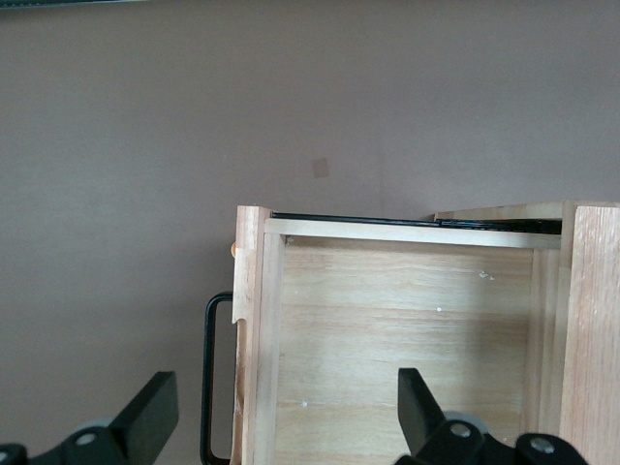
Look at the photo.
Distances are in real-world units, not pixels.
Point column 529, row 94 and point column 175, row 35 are twenty-two inches apart.
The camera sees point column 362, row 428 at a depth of sixteen inches.
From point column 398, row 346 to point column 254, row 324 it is seven inches.
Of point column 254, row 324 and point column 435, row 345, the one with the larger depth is point column 435, row 345.
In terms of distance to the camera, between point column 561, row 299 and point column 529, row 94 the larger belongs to point column 529, row 94.
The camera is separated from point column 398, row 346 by fifteen inches.
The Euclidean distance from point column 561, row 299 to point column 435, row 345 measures six inches.
